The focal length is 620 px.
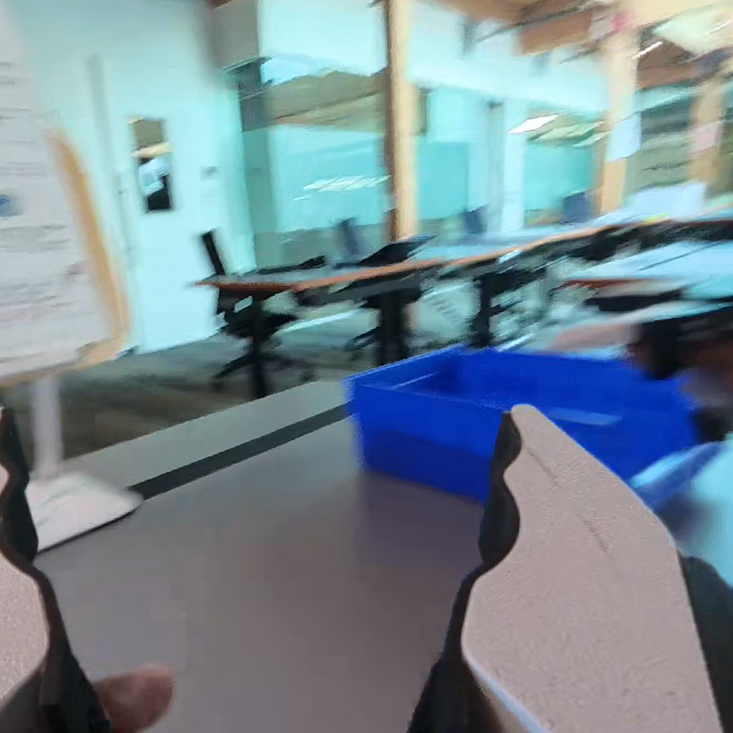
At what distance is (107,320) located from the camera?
0.59m

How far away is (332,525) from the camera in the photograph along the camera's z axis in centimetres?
54.1

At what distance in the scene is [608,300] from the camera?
6.451 feet

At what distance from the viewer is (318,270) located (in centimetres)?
306.7

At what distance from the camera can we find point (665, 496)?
0.54 m

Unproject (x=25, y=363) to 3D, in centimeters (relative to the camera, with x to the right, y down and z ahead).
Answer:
(-30.6, -0.2, 51.2)

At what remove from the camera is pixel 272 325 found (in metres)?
3.91

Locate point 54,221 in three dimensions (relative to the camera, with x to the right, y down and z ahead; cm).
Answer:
(-30.2, -13.6, 57.0)

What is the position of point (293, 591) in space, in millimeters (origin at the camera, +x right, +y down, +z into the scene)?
(-56, 167, 434)

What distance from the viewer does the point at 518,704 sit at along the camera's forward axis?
0.213ft

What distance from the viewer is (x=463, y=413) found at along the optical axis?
1.858 ft

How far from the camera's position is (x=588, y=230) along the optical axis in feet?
16.57
